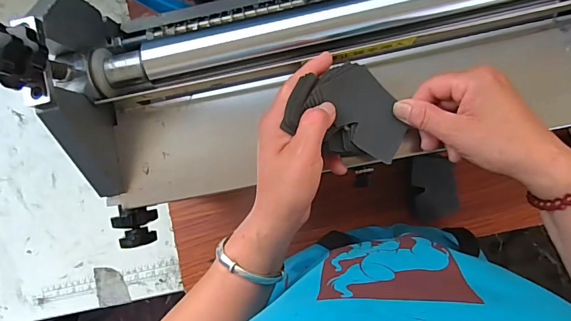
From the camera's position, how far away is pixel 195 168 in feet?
1.333

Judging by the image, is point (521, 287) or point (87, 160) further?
point (87, 160)

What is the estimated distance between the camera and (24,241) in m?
0.627

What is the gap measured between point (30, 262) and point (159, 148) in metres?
0.375

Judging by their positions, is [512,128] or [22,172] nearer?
[512,128]

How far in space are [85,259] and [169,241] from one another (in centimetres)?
13.1

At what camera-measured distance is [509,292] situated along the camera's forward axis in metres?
0.253

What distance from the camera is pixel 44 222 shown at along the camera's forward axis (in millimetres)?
626

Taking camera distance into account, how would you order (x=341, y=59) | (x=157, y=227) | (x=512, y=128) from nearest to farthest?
(x=512, y=128), (x=341, y=59), (x=157, y=227)

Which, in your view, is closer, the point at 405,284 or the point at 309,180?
the point at 405,284

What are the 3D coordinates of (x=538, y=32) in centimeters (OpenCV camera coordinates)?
(23.4, -11.9, 38.0)

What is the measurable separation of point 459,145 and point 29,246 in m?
0.626

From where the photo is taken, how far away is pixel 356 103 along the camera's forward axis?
34.8cm

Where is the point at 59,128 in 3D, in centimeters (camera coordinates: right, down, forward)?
(-19.2, -2.7, 35.0)

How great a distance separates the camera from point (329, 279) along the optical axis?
0.286 m

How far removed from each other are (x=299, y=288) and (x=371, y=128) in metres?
0.146

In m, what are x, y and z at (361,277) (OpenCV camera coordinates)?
(0.053, 0.081, 0.284)

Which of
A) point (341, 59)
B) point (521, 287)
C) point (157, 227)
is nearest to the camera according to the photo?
point (521, 287)

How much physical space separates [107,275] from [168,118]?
333mm

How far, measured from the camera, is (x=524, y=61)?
394 mm

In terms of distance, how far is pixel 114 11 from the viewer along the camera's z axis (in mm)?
624

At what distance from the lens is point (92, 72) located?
1.217ft

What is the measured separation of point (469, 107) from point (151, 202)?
30.2 cm
